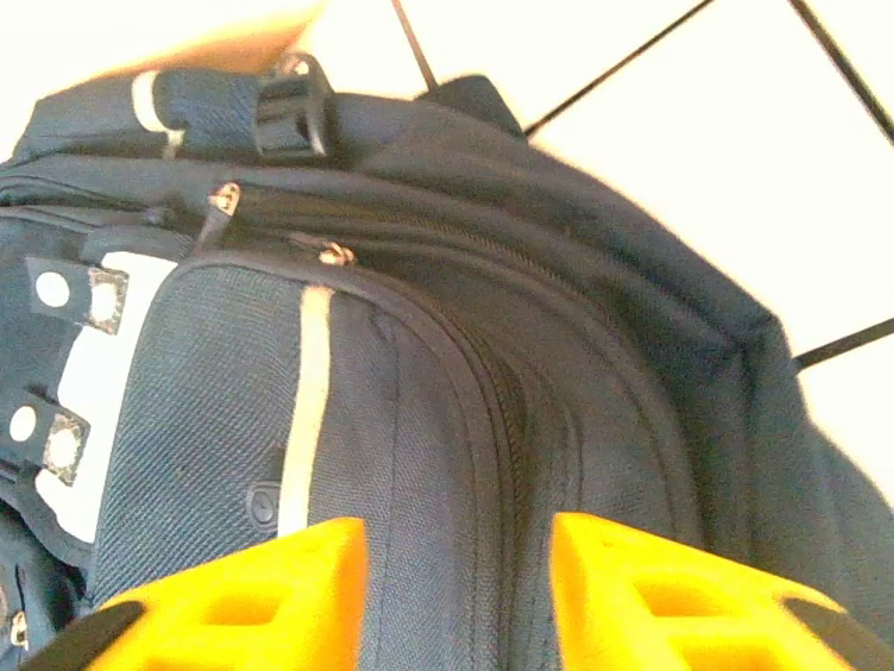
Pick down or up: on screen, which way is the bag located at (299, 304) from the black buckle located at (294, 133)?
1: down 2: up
1

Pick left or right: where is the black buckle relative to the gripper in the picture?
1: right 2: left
2

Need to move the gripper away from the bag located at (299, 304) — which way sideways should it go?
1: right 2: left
1

